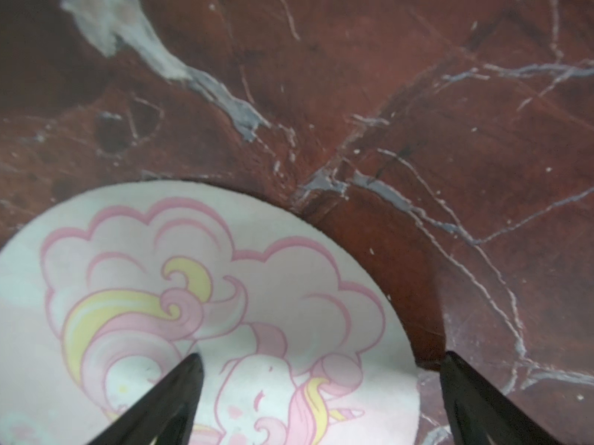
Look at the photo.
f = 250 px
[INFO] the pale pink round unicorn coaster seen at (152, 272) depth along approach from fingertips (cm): 1
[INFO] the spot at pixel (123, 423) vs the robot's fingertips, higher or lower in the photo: lower
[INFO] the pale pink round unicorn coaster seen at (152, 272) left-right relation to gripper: left
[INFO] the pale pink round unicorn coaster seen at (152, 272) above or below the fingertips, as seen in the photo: above
